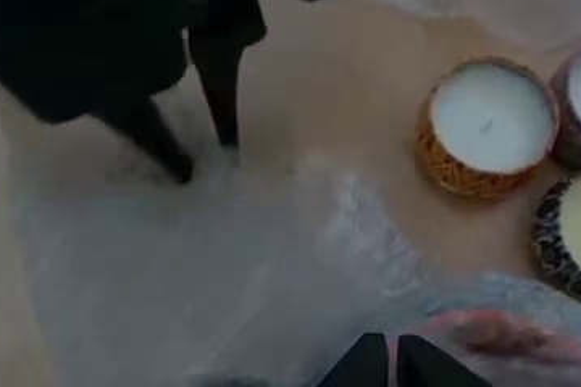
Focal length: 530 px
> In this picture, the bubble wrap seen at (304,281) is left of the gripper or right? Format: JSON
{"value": "left"}
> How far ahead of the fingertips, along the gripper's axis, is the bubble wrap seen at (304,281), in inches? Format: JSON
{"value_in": 5}
